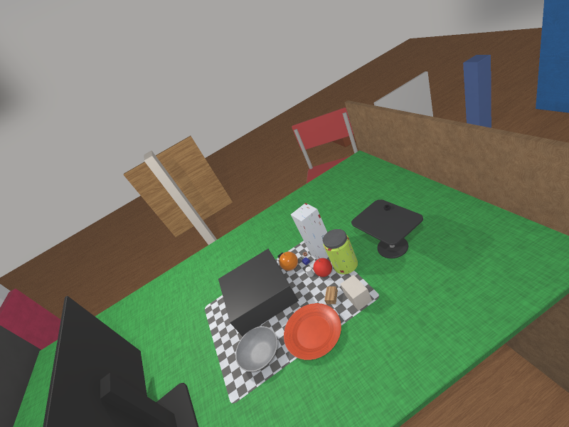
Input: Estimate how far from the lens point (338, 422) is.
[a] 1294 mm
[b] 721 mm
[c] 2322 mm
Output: b
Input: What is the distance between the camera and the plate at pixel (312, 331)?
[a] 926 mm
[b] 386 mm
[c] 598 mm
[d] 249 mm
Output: a
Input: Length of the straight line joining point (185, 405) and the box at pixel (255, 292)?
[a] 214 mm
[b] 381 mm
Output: b
